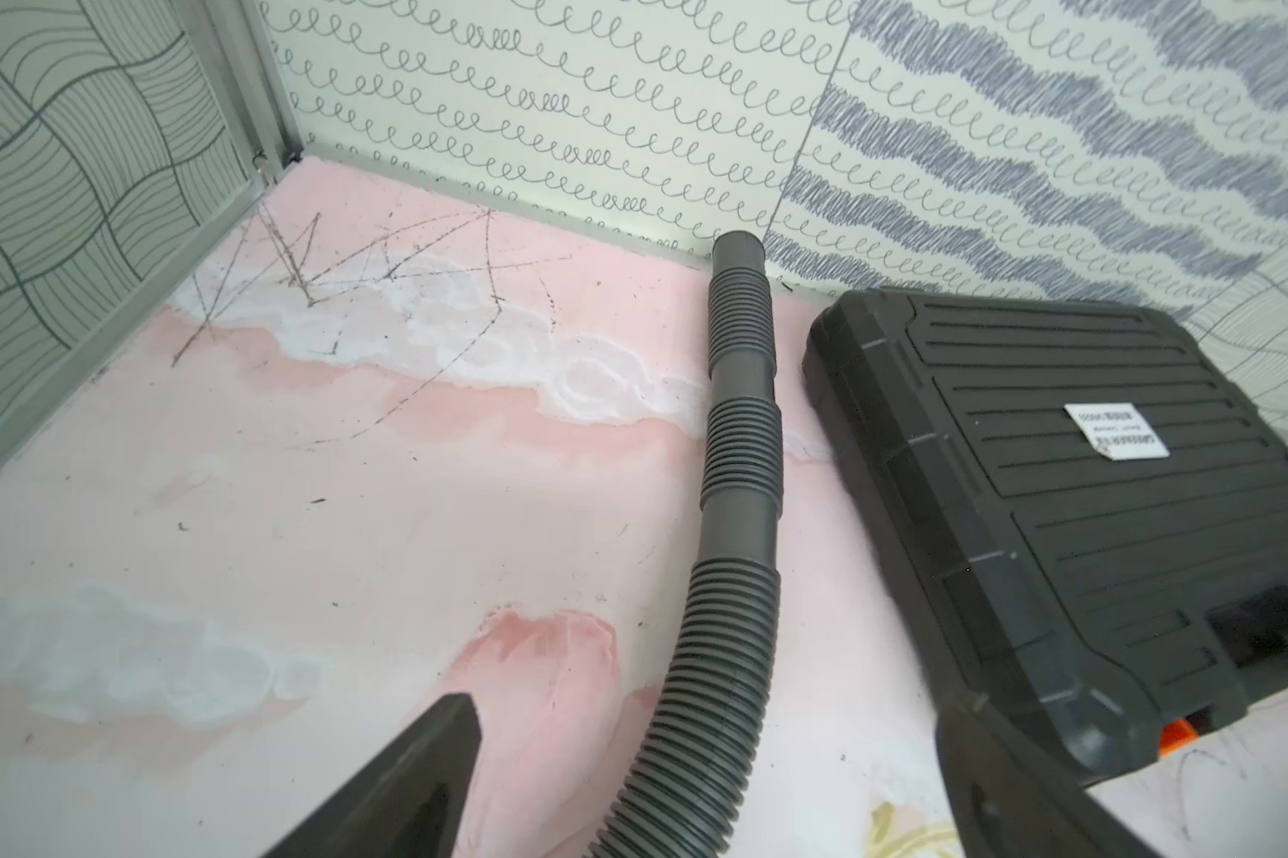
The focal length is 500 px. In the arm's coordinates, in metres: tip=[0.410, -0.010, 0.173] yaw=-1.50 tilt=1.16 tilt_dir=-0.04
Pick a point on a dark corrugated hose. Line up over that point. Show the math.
Dark corrugated hose: pixel (658, 846)
Spot straight below the gripper: (624, 792)
Gap right in the picture ≈ 0.013 m
Gap up in the picture ≈ -0.015 m
Picture right, in the arm's axes = (cos(yaw), sin(yaw)) = (cos(-1.50), sin(-1.50)) = (0.071, -0.997)
Picture up, in the arm's axes = (-sin(yaw), cos(yaw)) = (0.997, 0.071)
Move = gap right * picture right + gap up * picture up = 0.013 * (0.071, -0.997) + (-0.015) * (0.997, 0.071) = (-0.014, -0.014) m
Target = tip + move = (0.410, -0.010) + (-0.014, -0.014) = (0.396, -0.024) m
Length of the move = sqrt((-0.014)^2 + (-0.014)^2) = 0.01980 m
Lined up already (within 0.02 m)? 0.01980 < 0.02, so yes
